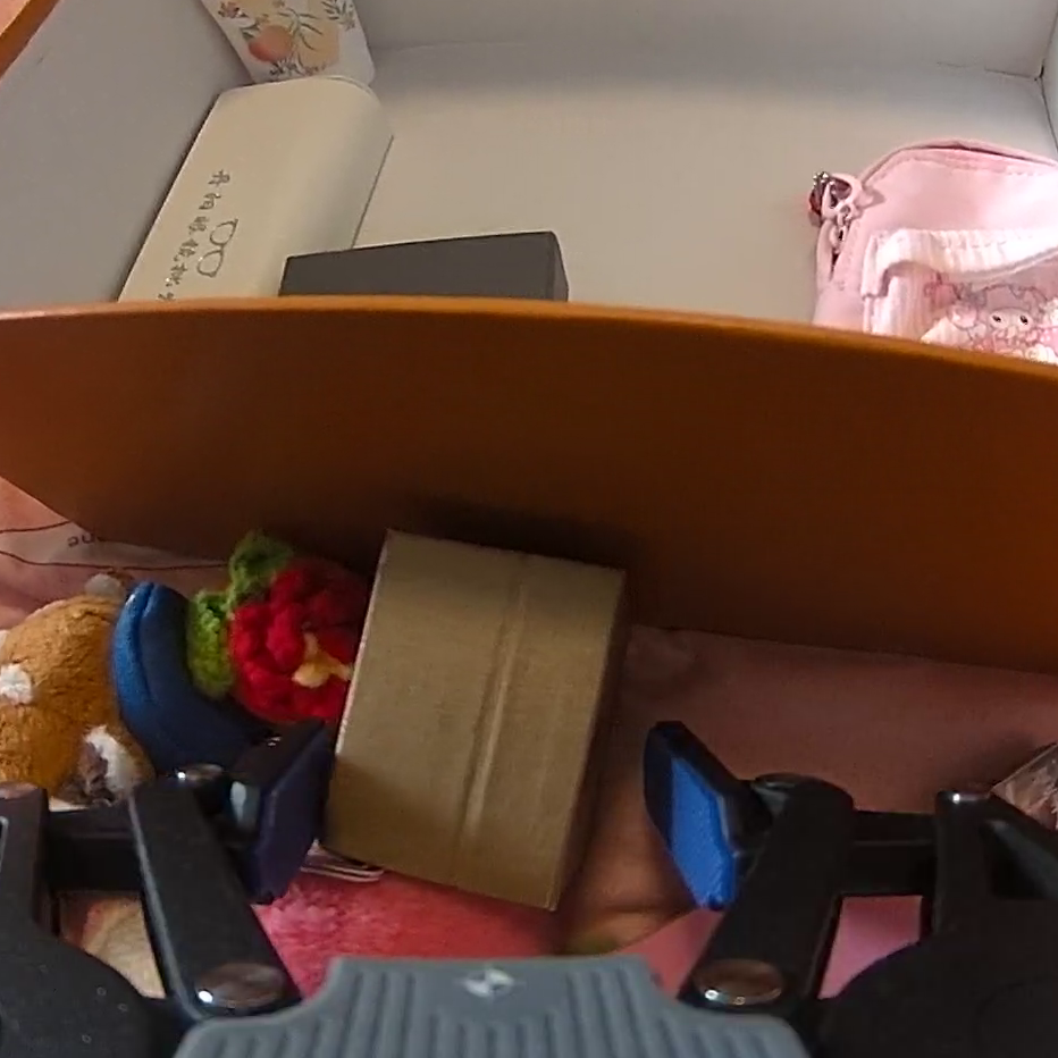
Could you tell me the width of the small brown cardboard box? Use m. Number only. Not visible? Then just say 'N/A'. 0.042
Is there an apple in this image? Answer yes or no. No
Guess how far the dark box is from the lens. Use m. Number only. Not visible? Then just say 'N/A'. 0.206
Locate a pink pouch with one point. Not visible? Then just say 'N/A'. 991,276
